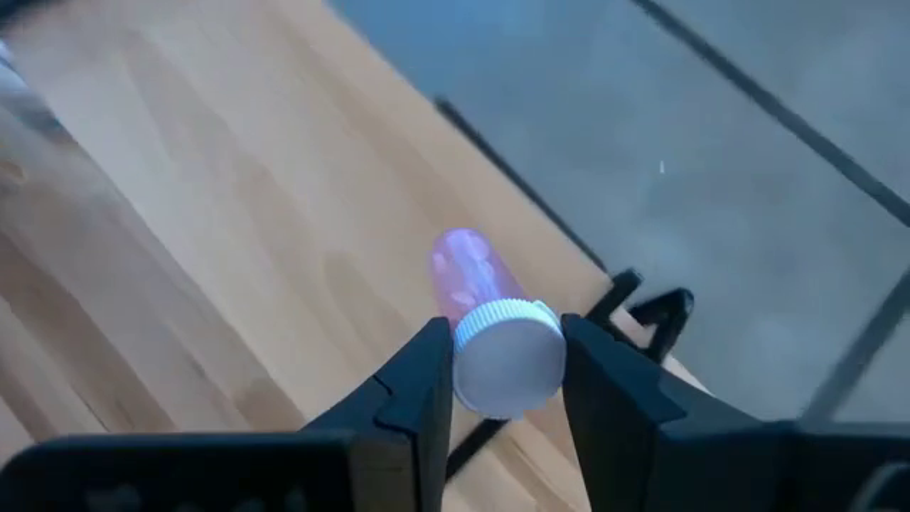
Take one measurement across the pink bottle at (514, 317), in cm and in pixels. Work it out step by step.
Actual span ~ 2.2 cm
Edges: (452, 329), (551, 310)
Apparent span = sqrt((551 - 452)**2 + (329 - 310)**2) = 101 px
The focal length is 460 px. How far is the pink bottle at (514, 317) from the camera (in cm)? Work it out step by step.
Depth = focal length * actual span / apparent span = 460 * 2.2 / 101 = 10.0 cm
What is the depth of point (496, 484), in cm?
40.3
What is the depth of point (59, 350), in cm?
39.7
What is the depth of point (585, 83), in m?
1.520
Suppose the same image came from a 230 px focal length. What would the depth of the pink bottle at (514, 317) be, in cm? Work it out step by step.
Depth = focal length * actual span / apparent span = 230 * 2.2 / 101 = 5.0 cm
